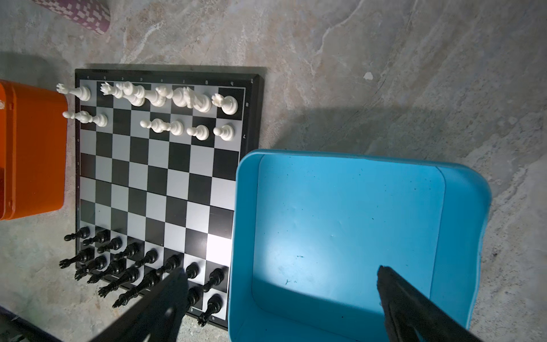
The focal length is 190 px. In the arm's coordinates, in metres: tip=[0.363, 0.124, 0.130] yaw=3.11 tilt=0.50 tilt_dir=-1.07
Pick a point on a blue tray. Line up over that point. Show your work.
Blue tray: at (335, 215)
Going straight down, the gripper lands at: (308, 212)
Offset right in the picture ≈ 0.028 m
Offset up in the picture ≈ -0.001 m
Picture right, in the arm's axes = (cos(yaw), sin(yaw)) = (cos(3.11), sin(3.11)) = (-1.000, 0.032)
Picture up, in the arm's axes = (-sin(yaw), cos(yaw)) = (-0.032, -1.000)
Move = offset right × picture right + offset up × picture up = 0.028 × (-1.000, 0.032) + (-0.001) × (-0.032, -1.000) = (-0.028, 0.002) m
New position = tip + move = (0.363, 0.124) + (-0.028, 0.002) = (0.335, 0.126) m
Length of the move = √((-0.028)² + 0.002²) = 0.028 m
Already lined up (within 0.02 m)? 0.028 ≥ 0.02, so no
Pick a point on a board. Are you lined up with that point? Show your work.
Board: at (156, 182)
Going straight down, the gripper lands at: (308, 212)
Offset right in the picture ≈ -0.191 m
Offset up in the picture ≈ 0.027 m
Picture right, in the arm's axes = (cos(yaw), sin(yaw)) = (cos(3.11), sin(3.11)) = (-1.000, 0.032)
Picture up, in the arm's axes = (-sin(yaw), cos(yaw)) = (-0.032, -1.000)
Move = offset right × picture right + offset up × picture up = -0.191 × (-1.000, 0.032) + 0.027 × (-0.032, -1.000) = (0.190, -0.033) m
New position = tip + move = (0.363, 0.124) + (0.190, -0.033) = (0.553, 0.091) m
Length of the move = √(0.190² + (-0.033)²) = 0.193 m
Lined up (within 0.02 m)? 0.193 ≥ 0.02, so no
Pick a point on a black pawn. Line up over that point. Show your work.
Black pawn: at (82, 233)
Going straight down, the gripper lands at: (308, 212)
Offset right in the picture ≈ -0.325 m
Offset up in the picture ≈ -0.045 m
Picture right, in the arm's axes = (cos(yaw), sin(yaw)) = (cos(3.11), sin(3.11)) = (-1.000, 0.032)
Picture up, in the arm's axes = (-sin(yaw), cos(yaw)) = (-0.032, -1.000)
Move = offset right × picture right + offset up × picture up = -0.325 × (-1.000, 0.032) + (-0.045) × (-0.032, -1.000) = (0.326, 0.035) m
New position = tip + move = (0.363, 0.124) + (0.326, 0.035) = (0.689, 0.159) m
Length of the move = √(0.326² + 0.035²) = 0.328 m
Already lined up (within 0.02 m)? 0.328 ≥ 0.02, so no
